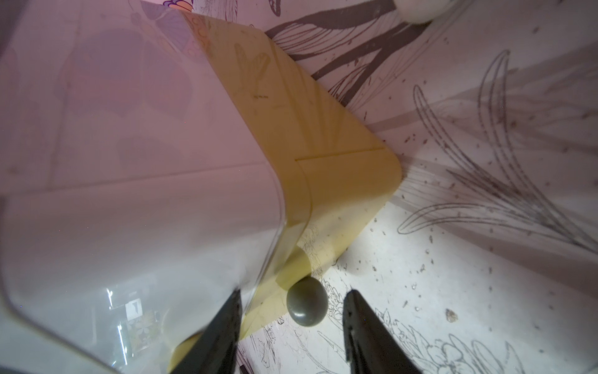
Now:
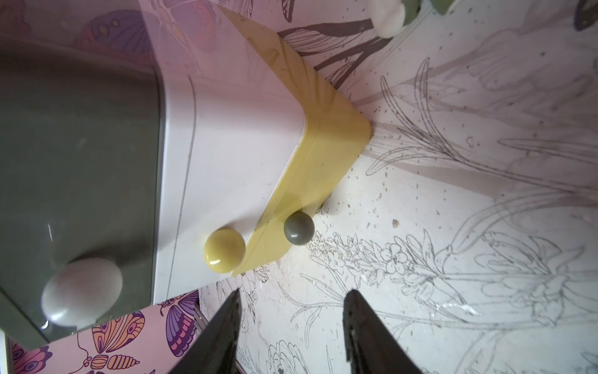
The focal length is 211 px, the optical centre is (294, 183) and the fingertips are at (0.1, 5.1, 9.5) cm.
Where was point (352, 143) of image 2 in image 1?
[371, 201]
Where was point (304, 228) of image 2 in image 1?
[312, 306]
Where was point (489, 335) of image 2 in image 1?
out of view
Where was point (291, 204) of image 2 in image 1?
[296, 269]
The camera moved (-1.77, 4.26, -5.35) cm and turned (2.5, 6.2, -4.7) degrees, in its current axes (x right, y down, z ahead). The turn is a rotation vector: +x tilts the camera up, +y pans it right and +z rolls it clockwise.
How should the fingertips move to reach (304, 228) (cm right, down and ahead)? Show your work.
In image 1: (312, 306)
Lens distortion: small
With the camera's turn undone = (312, 306) rotated by (-2.5, -6.2, 4.7) degrees = (279, 319)
Parallax in y = 319 − 228 = 91 px
Pixels from centre = 319 − 183 = 136 px
Depth = (focal length × move down − pixels from centre × move ahead) ÷ parallax = (211 × 4.26 − 136 × (-5.35)) ÷ 91 = (898.86 − (-727.6)) ÷ 91 = 1626.46 ÷ 91 = 17.9 cm
Right of the camera ≈ 0.9 cm
Down from the camera ≈ 3.6 cm
From the fingertips = (right, down, depth) − fingertips = (0.9, 3.6, 17.9) − (0.1, 5.1, 9.5) = (0.8, -1.5, 8.4) cm
If I closed now, would that point be between the fingertips? no
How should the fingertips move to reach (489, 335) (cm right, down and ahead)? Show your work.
In image 1: out of view, so can't triangulate
Estimated depth ≈ 12.4 cm
Right of the camera ≈ 11.5 cm
Down from the camera ≈ 8.4 cm
From the fingertips = (right, down, depth) − fingertips = (11.5, 8.4, 12.4) − (0.1, 5.1, 9.5) = (11.4, 3.3, 2.9) cm
If I closed now, would that point be between the fingertips? no
